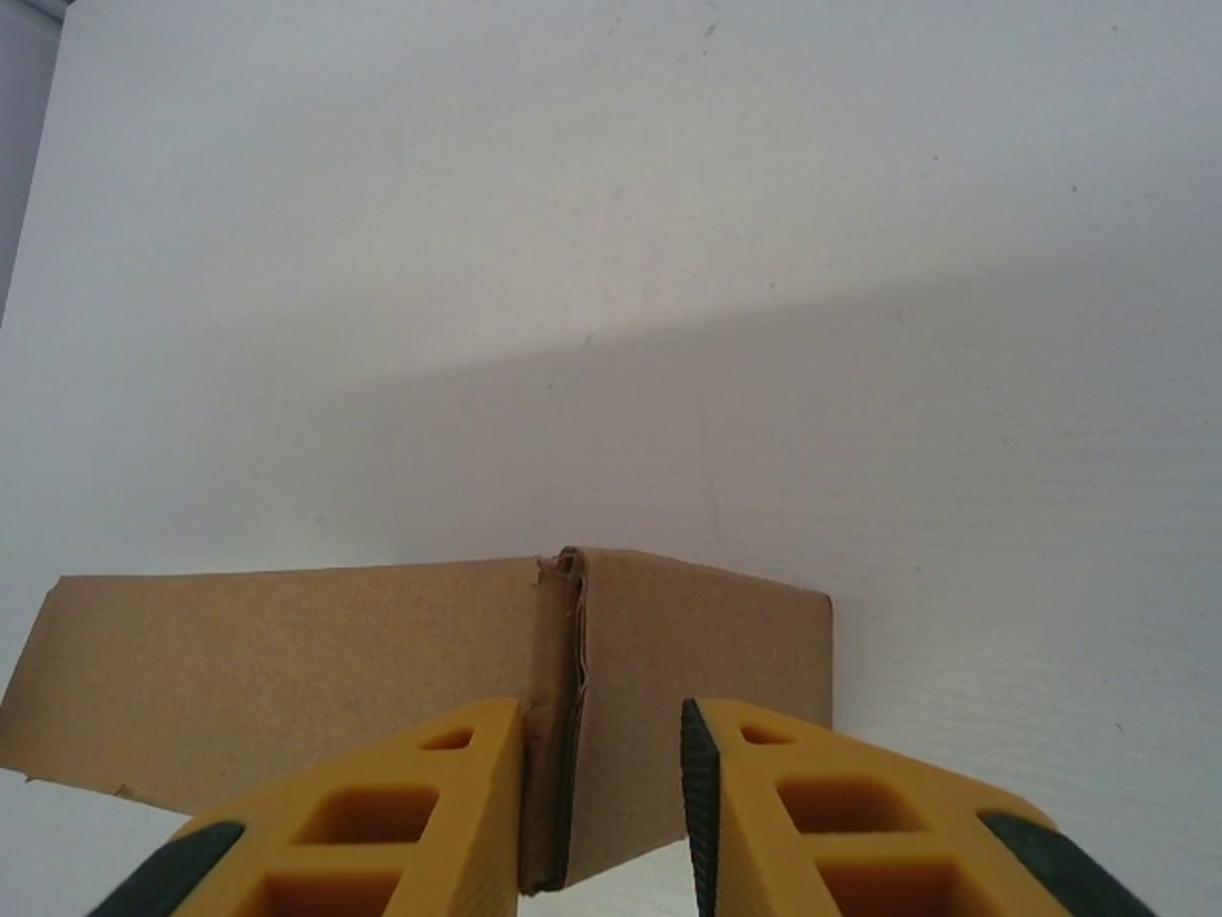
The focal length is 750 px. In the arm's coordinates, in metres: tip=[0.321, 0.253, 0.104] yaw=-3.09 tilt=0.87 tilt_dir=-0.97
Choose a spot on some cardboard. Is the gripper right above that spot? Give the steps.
Cardboard: at (172, 692)
Spot straight below the gripper: (622, 741)
Gap right in the picture ≈ -0.090 m
Gap up in the picture ≈ 0.004 m
Picture right, in the arm's axes = (cos(yaw), sin(yaw)) = (cos(-3.09), sin(-3.09)) = (-0.999, -0.052)
Picture up, in the arm's axes = (-sin(yaw), cos(yaw)) = (0.052, -0.999)
Move = gap right × picture right + gap up × picture up = -0.090 × (-0.999, -0.052) + 0.004 × (0.052, -0.999) = (0.090, 0.001) m
New position = tip + move = (0.321, 0.253) + (0.090, 0.001) = (0.411, 0.254) m
Length of the move = √(0.090² + 0.001²) = 0.090 m
Lined up (within 0.02 m)? 0.090 ≥ 0.02, so no
